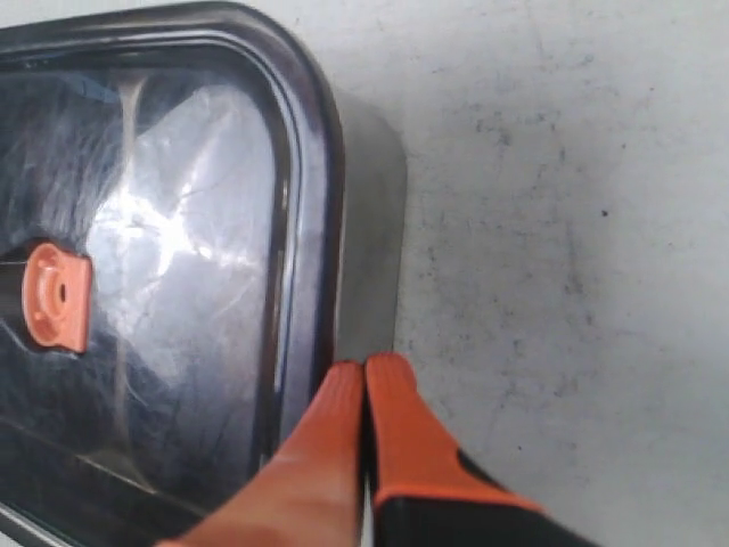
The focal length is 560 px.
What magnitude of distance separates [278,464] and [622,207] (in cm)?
12.0

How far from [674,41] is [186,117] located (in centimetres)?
12.6

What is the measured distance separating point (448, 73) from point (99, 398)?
139 millimetres

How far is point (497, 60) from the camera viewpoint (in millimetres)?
168

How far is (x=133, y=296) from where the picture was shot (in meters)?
0.148

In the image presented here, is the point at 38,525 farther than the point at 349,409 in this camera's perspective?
Yes

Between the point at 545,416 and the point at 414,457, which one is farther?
the point at 545,416

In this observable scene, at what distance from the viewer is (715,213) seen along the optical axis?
144mm

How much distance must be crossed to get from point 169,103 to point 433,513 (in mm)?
116

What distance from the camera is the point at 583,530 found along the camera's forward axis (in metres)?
0.165

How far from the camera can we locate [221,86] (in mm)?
132

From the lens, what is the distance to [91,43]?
152 mm

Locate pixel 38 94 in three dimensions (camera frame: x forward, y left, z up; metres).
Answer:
(0.166, 0.095, 0.046)

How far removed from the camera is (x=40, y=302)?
16.4 centimetres

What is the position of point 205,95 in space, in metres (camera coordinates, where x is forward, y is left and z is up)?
(0.135, 0.038, 0.037)

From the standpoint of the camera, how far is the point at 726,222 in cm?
14.3

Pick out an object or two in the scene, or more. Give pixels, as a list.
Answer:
- steel wall [376,205]

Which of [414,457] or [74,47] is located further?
[74,47]
